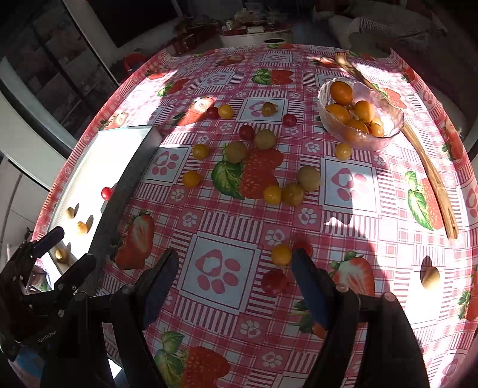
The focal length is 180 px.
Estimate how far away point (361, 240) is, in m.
0.151
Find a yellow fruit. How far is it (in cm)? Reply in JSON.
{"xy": [281, 254], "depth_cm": 15.1}
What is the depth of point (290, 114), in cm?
22.1
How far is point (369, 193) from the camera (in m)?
0.167
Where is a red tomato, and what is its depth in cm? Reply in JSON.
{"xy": [273, 281], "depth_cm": 14.2}
